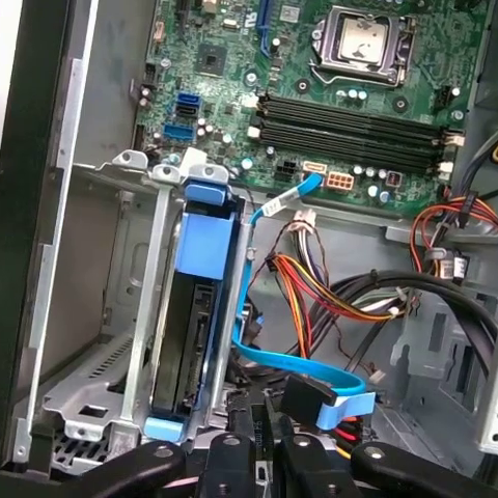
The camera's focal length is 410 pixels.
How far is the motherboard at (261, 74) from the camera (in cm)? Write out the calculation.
True span: about 24.6 cm
Endpoints: (149, 54), (466, 113)
Apparent span = sqrt((466 - 149)^2 + (113 - 54)^2) = 322 px
Depth = focal length * true span / apparent span = 410 * 24.6 / 322 = 31.3 cm
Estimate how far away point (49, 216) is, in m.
0.169
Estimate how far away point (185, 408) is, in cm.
18.8
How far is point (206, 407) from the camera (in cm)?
19.2
